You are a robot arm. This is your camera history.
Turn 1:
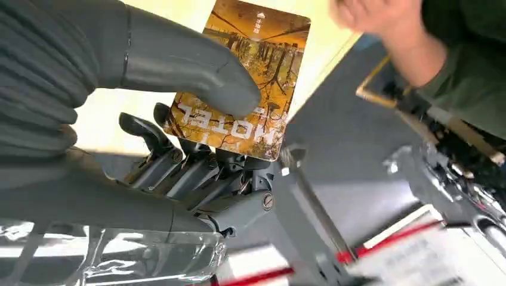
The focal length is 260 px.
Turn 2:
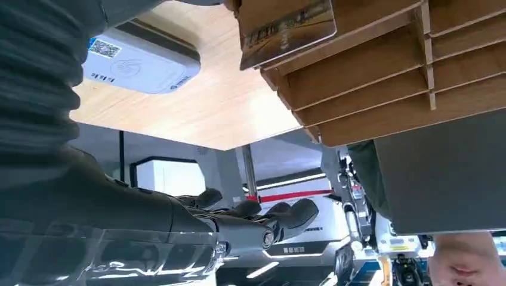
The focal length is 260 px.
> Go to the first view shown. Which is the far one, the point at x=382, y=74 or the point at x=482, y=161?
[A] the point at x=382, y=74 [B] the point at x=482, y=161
A
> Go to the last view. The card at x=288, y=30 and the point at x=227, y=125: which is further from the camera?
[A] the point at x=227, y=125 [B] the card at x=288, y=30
A
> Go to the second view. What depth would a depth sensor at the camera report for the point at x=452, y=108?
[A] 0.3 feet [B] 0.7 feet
B
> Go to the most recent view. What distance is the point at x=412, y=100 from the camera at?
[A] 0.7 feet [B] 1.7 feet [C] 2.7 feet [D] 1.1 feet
A
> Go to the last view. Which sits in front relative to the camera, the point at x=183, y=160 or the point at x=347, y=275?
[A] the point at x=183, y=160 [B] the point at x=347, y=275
A
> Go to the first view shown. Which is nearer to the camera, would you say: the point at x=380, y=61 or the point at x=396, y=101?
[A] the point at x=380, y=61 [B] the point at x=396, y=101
A
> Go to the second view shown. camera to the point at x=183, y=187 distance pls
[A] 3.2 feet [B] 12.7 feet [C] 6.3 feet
B
